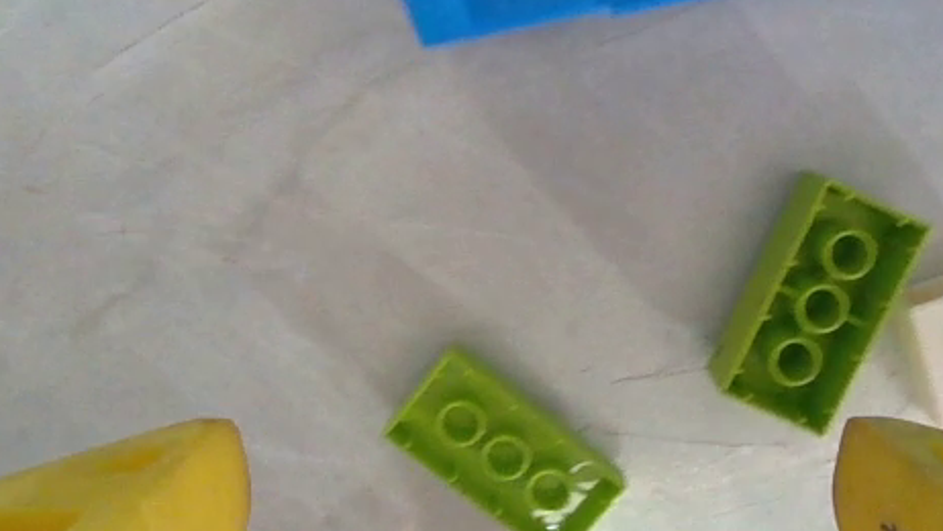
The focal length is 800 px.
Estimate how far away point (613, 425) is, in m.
0.24
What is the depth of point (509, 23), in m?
0.17
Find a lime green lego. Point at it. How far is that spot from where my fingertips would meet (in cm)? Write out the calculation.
Where the fingertips would meet: at (540, 463), depth ≈ 9.3 cm
Lime green lego: at (823, 288), depth ≈ 21.1 cm
Ahead = object depth − fingertip depth = 21.1 − 9.3 = 11.8 cm
Right of the fingertips ≈ 7.6 cm
Down from the fingertips ≈ -0.1 cm
Distance = √(ahead² + right² + down²) = √(11.8² + 7.6² + (-0.1)²) = 14.0 cm
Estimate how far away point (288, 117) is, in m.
0.23
